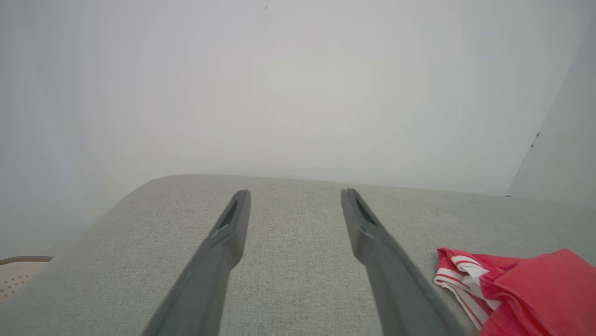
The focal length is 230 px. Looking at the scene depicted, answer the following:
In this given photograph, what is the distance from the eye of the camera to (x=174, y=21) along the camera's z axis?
465 millimetres

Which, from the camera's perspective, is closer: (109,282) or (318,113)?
(109,282)

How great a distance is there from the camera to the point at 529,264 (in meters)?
0.217

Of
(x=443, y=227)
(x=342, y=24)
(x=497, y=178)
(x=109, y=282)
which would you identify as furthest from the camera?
(x=497, y=178)

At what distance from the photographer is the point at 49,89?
0.513m

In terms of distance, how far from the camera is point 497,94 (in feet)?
1.815

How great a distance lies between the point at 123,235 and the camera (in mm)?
317

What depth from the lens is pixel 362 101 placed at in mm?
552

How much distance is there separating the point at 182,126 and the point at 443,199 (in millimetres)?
606

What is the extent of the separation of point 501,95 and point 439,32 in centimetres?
24.6

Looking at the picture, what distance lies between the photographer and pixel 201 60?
0.503 m

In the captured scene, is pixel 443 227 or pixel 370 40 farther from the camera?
pixel 370 40

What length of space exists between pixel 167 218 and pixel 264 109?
31.8 centimetres

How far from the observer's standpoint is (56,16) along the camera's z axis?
17.59 inches

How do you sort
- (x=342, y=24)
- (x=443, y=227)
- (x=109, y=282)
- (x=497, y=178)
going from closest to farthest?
1. (x=109, y=282)
2. (x=443, y=227)
3. (x=342, y=24)
4. (x=497, y=178)

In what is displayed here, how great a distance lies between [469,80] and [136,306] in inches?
29.15

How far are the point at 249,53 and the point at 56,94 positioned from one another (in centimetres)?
48.0

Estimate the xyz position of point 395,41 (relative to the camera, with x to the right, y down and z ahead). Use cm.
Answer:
(21.6, -25.8, 49.4)

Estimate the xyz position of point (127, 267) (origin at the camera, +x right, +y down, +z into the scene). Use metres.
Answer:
(-0.202, 0.129, 0.265)

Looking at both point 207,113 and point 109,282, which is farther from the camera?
point 207,113

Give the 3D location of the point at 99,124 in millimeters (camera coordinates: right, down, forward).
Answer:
(-495, -88, 557)

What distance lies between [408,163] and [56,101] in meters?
0.916

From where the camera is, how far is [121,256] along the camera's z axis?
27.9 centimetres
